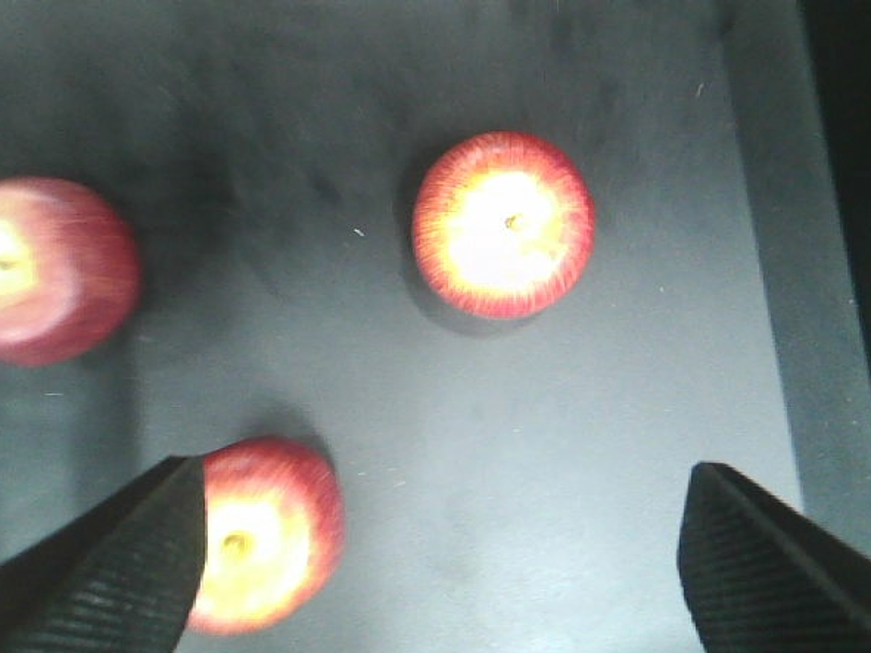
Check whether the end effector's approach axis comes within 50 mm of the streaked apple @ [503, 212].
Yes
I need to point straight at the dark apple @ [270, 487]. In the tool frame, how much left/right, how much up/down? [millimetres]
70 mm left and 87 mm down
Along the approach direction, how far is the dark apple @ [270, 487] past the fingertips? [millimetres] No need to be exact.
141 mm
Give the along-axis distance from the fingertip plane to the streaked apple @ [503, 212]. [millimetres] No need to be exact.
189 mm
